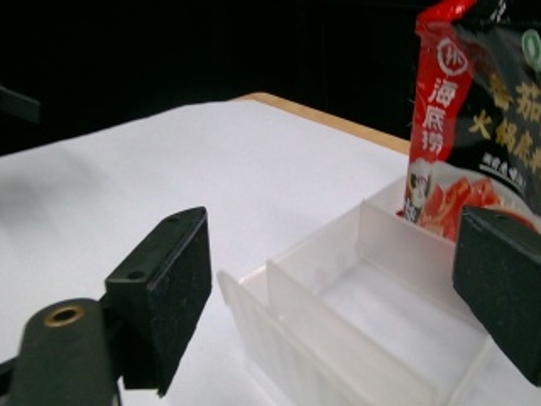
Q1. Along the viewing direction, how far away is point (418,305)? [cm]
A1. Close to 28.0 centimetres.

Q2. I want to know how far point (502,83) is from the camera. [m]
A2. Maybe 0.210 metres.

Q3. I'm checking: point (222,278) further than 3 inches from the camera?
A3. yes

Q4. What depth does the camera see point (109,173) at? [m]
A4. 0.490 metres, roughly.

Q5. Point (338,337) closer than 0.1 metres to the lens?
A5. no

